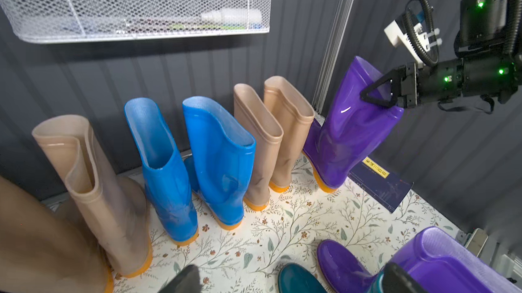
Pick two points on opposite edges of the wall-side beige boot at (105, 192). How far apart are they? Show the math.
Physical size: about 28.7 cm
Edges: (59, 116), (149, 265)
Size in the image = sqrt((149 - 59)^2 + (265 - 116)^2) = 174 px
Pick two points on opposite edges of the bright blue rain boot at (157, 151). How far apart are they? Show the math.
Physical size: about 28.8 cm
Edges: (144, 98), (182, 245)
Size in the image = sqrt((182 - 144)^2 + (245 - 98)^2) = 152 px
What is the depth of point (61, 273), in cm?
27.4
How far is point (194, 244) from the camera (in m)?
0.466
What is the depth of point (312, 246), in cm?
51.0
